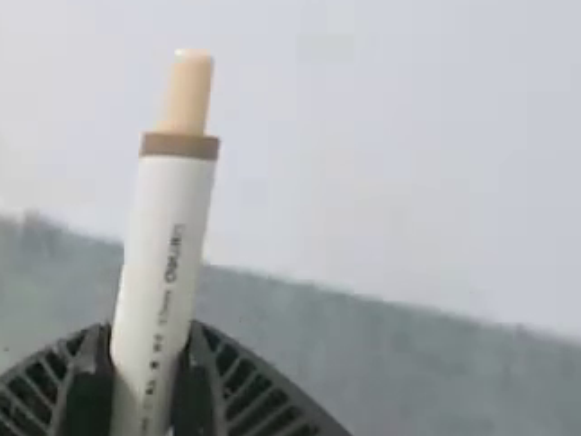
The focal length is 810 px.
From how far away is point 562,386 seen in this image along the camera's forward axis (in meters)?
0.503

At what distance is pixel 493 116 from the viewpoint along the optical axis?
0.504 metres

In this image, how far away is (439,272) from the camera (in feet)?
1.869

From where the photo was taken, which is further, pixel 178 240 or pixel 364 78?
pixel 364 78

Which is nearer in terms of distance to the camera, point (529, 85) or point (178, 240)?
point (178, 240)

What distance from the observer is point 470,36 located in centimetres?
48.6

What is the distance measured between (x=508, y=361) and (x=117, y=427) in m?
0.433

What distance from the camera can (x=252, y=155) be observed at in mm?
579

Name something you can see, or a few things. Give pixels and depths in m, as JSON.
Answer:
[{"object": "pen", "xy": [160, 289], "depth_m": 0.123}]

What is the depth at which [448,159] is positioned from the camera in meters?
0.527

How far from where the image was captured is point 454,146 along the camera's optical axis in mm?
521

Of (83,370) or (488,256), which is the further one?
(488,256)

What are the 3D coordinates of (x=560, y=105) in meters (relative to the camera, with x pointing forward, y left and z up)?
(0.488, -0.154, 0.065)

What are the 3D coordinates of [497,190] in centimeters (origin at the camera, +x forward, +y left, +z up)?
(52.6, -12.8, 1.8)

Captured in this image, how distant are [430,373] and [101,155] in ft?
0.993

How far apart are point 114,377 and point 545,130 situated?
16.55 inches

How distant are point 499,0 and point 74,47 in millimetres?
302

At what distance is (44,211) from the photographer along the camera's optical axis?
689mm
